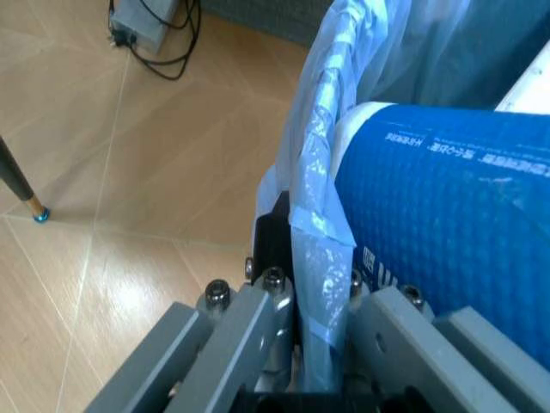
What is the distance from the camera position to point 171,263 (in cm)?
79.0

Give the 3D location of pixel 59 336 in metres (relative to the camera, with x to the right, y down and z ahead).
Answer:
(-0.527, 0.239, 0.686)

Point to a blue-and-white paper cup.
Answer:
[447, 216]

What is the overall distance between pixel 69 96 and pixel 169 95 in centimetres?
28.0

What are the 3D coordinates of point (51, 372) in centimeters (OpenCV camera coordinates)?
(-53.3, 29.6, 66.6)

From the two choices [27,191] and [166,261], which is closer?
[27,191]

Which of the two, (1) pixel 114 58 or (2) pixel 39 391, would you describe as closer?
(2) pixel 39 391

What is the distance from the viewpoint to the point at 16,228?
2.335 ft

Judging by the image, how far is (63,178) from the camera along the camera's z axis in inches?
30.13

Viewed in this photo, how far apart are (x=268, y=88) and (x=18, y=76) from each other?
2.429ft

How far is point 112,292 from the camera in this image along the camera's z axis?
73.7 cm

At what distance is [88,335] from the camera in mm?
702

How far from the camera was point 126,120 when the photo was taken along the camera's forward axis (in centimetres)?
84.4

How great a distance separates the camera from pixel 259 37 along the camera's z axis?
3.427 feet

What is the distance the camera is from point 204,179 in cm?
86.6

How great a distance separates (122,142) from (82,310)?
36.3 cm

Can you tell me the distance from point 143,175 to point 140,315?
0.299 metres

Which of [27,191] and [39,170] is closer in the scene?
[27,191]
